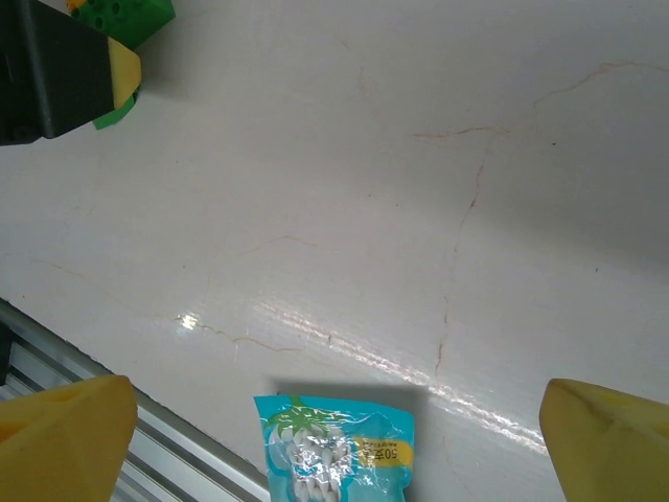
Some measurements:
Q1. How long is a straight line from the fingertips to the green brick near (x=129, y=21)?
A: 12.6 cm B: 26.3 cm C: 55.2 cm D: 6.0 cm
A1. B

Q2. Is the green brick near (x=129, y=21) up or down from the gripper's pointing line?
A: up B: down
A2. A

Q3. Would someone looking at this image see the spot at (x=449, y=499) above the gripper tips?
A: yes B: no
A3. B

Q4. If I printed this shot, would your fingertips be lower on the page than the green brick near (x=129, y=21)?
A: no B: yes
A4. B

